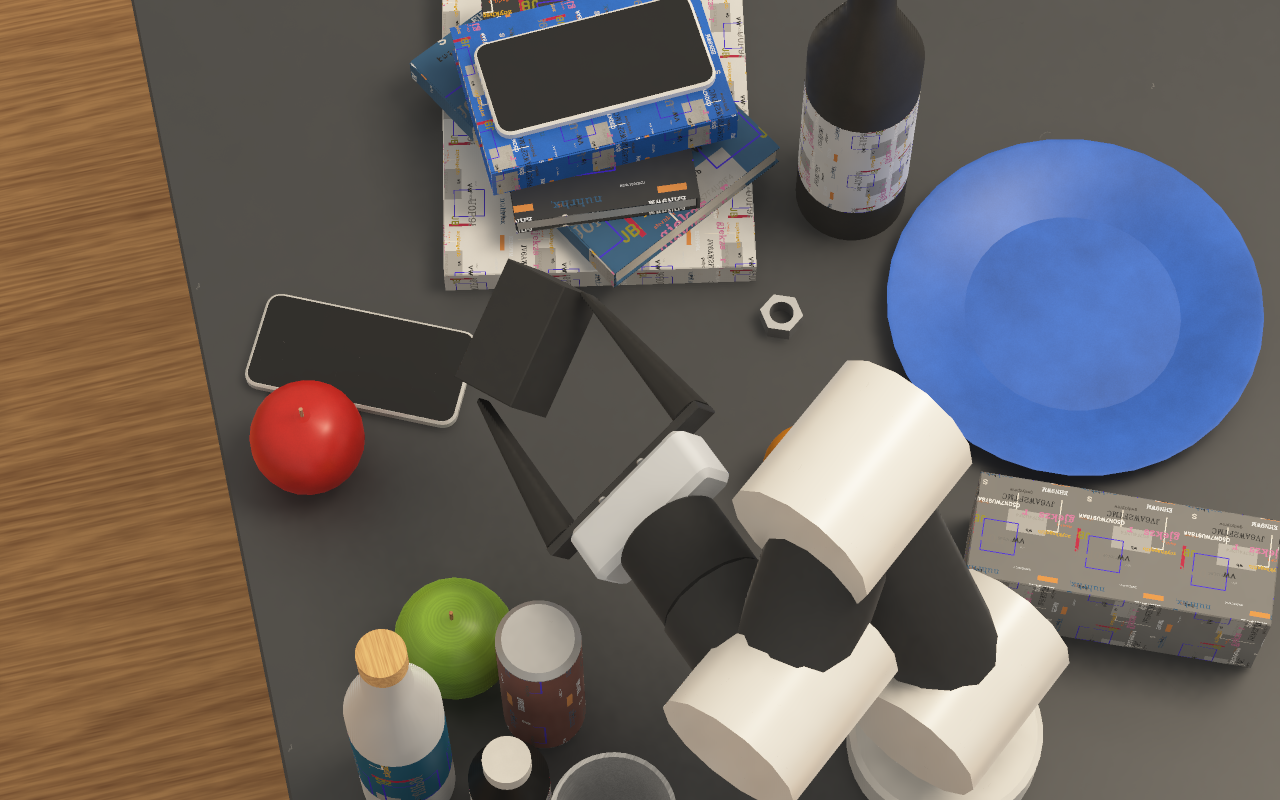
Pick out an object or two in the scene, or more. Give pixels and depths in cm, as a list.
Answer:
- nut (781, 306): 219.2 cm
- plate (1075, 306): 219.4 cm

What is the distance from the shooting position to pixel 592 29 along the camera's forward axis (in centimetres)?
217.8

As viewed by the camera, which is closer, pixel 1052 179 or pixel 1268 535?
pixel 1268 535

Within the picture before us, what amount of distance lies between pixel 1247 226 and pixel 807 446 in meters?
0.566

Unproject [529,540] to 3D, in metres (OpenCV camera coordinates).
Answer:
(-0.073, 0.093, 2.127)

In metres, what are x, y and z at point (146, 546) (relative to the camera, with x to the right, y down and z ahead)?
(-0.431, 0.128, 2.804)

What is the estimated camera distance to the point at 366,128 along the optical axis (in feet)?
7.412

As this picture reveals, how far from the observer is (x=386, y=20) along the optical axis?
229.6 centimetres

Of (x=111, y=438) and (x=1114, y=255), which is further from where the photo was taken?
(x=111, y=438)

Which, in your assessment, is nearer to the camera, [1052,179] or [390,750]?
[390,750]

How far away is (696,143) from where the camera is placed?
7.152ft

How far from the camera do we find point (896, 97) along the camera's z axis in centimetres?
205.3

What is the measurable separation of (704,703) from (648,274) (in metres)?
0.459

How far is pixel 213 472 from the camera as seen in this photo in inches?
111.57

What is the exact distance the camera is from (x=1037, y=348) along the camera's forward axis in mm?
2180

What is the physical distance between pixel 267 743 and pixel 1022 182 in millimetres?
887

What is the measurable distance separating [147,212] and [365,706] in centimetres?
114.2

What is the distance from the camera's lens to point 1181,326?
7.174ft
